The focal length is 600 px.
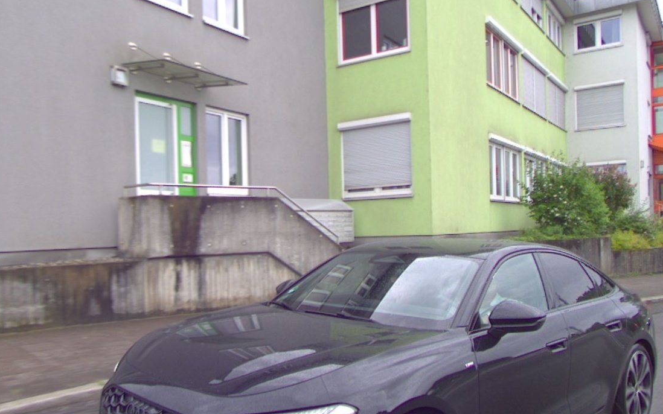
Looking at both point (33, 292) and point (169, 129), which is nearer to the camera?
point (33, 292)

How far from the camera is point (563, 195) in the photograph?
1784 centimetres

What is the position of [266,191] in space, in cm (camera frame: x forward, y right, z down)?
(1288, -141, -33)

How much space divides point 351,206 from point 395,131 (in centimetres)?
196

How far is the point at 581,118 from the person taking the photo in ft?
90.6

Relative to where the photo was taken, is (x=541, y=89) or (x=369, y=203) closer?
(x=369, y=203)

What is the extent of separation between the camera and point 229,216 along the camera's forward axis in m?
9.82

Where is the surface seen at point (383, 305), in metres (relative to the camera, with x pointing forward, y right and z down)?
(5.03, 0.41, 0.78)

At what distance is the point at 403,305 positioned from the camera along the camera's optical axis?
16.0 feet

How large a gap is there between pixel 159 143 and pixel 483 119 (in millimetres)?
9950

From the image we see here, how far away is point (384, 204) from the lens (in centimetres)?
1444

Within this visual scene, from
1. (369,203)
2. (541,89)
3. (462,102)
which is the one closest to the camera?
(369,203)

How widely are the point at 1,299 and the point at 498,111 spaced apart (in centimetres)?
1492

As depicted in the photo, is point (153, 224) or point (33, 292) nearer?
point (33, 292)

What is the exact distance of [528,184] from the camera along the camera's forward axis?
69.4ft

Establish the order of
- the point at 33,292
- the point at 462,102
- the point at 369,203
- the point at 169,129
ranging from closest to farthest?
the point at 33,292, the point at 169,129, the point at 369,203, the point at 462,102

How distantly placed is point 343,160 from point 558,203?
677 centimetres

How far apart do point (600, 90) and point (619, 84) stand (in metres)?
0.71

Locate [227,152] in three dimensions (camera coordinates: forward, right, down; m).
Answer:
(11.97, -2.10, -1.05)

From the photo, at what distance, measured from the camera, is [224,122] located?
1190cm

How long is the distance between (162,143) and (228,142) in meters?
1.80

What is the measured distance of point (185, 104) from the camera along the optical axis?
1094 centimetres

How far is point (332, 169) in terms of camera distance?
15162 millimetres
